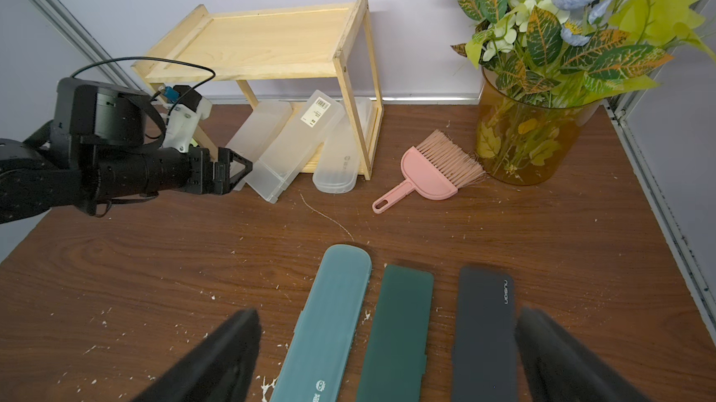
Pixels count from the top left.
the teal case near column 310, row 376 L/R of the gripper: Left.
the teal case near column 310, row 376 depth along approach from the jaw tips: 5.2in.
hand-frame displacement to the green case near column 396, row 358: Right by 0.8in, down by 9.8in, forward by 5.5in.
